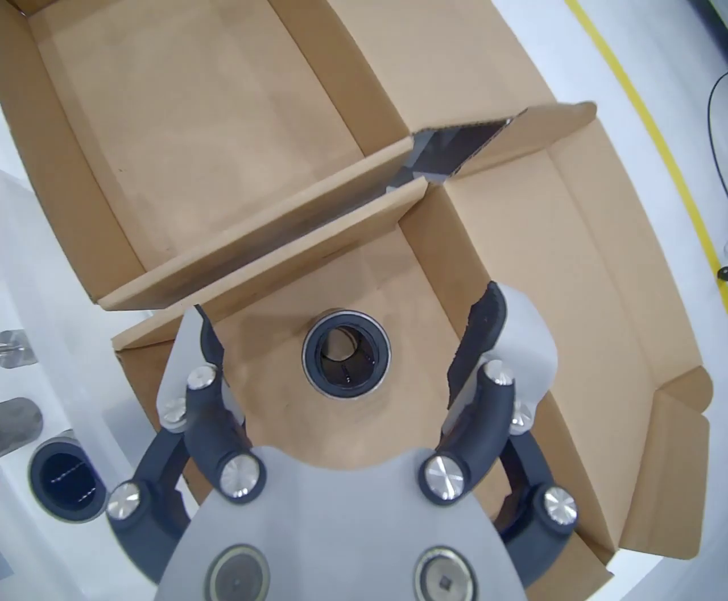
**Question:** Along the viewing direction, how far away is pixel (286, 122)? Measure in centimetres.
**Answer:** 22.6 centimetres or so.

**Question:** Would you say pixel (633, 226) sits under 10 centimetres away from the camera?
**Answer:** No.

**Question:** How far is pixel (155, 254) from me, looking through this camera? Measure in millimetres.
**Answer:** It's roughly 211 millimetres from the lens.

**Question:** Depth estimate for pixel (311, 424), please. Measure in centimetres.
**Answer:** 21.9 centimetres.

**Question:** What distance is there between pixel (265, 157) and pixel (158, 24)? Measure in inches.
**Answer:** Roughly 6.3 inches in a straight line.

